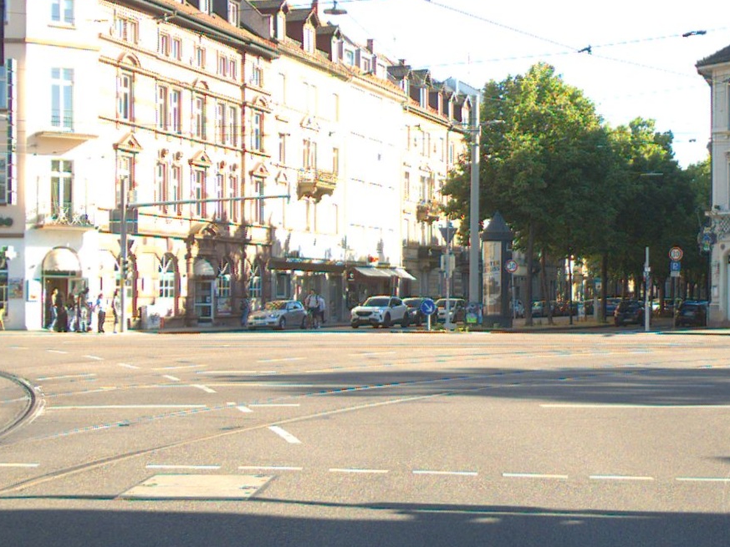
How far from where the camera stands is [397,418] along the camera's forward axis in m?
14.8

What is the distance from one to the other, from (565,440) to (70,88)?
49.7m

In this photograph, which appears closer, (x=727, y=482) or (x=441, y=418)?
(x=727, y=482)

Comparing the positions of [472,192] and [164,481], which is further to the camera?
[472,192]

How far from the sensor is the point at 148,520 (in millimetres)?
8351

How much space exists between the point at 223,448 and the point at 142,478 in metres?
1.82

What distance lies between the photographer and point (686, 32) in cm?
2226

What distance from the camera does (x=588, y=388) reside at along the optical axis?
747 inches

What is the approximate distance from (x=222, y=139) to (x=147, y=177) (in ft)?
29.0

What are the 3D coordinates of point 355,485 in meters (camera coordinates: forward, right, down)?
(9.93, -0.06, 1.49)

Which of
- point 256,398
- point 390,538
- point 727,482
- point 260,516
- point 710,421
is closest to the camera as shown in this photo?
point 390,538

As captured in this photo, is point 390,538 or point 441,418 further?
point 441,418

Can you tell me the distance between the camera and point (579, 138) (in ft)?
227

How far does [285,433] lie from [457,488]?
3779mm

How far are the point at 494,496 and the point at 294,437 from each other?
12.2 ft

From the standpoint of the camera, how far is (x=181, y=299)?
67771 mm

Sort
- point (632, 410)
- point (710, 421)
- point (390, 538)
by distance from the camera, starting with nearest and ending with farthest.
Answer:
point (390, 538), point (710, 421), point (632, 410)

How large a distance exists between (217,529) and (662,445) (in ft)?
18.8

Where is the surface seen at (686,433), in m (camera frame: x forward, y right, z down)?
(13.67, 3.31, 1.57)

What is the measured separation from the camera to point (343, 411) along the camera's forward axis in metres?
15.7

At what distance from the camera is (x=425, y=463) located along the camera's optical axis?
11.1m

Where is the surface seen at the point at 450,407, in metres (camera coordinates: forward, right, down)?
(16.16, 1.02, 1.54)

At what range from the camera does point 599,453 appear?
12008mm
